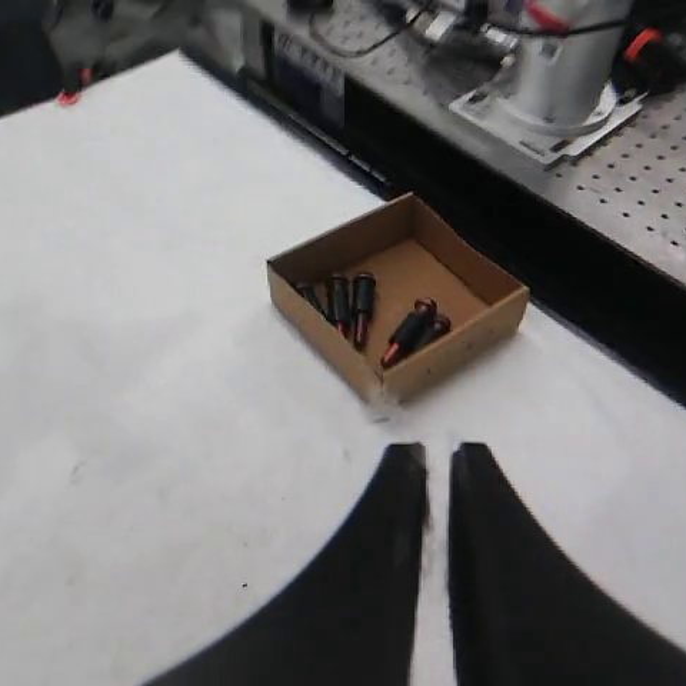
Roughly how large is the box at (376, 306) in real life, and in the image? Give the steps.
Actual size: about 15.5 cm
Edges: (314, 348), (467, 246)
Apparent size = sqrt((467 - 314)^2 + (348 - 246)^2) = 184 px
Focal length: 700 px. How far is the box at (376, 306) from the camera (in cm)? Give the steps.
Depth = focal length * actual size / apparent size = 700 * 15.5 / 184 = 59.0 cm
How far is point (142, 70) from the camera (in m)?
0.785
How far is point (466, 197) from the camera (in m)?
0.684
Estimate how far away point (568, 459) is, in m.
0.504
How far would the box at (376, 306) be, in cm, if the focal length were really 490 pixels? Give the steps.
Depth = focal length * actual size / apparent size = 490 * 15.5 / 184 = 41.3 cm
